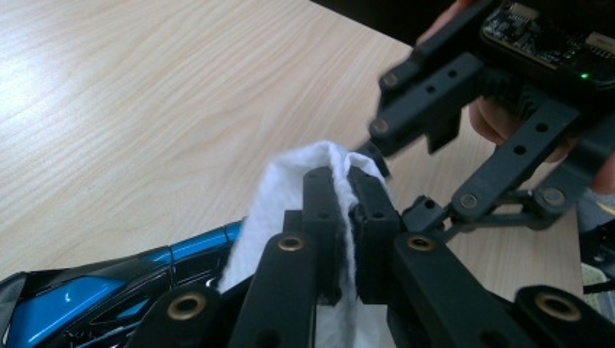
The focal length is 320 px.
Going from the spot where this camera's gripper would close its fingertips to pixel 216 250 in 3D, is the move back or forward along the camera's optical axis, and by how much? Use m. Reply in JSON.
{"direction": "forward", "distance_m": 0.026}

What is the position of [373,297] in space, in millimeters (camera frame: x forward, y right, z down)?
(72, 15, 28)

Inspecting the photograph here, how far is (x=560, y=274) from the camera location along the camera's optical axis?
20.2 centimetres

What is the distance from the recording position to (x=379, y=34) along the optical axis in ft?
1.122

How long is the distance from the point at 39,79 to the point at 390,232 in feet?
0.839

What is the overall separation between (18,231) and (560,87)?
0.245 metres

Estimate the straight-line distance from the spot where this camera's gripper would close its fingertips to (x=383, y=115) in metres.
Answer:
0.041

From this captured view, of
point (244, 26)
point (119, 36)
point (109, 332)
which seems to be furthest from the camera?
point (244, 26)

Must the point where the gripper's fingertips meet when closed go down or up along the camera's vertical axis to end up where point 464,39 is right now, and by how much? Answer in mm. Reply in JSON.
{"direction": "up", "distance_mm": 63}

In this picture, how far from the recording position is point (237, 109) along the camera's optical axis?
0.756ft

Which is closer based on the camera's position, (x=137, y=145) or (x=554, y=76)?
(x=554, y=76)

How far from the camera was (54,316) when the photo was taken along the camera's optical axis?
0.112 m

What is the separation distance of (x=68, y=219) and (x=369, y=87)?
236mm

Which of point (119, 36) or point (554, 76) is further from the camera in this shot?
point (119, 36)

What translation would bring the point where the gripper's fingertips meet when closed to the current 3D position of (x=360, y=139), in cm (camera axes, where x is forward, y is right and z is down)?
(12.6, 3.0, -2.8)

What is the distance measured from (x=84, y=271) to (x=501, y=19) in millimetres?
194

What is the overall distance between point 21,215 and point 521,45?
0.240 metres

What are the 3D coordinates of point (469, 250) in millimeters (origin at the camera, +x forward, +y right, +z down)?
(198, 102, 48)

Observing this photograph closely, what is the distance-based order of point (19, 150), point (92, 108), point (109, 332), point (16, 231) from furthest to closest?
1. point (92, 108)
2. point (19, 150)
3. point (16, 231)
4. point (109, 332)

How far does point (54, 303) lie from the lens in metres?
0.114

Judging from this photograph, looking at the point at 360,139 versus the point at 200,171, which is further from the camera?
the point at 360,139

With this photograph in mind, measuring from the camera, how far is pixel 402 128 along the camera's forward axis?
12.8 centimetres

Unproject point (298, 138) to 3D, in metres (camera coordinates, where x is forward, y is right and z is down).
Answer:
(0.225, -0.007, -0.026)

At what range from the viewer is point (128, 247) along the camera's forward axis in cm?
15.8

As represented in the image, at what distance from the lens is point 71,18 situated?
254 mm

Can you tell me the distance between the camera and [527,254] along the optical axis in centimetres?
20.5

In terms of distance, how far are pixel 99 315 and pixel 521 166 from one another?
15.9cm
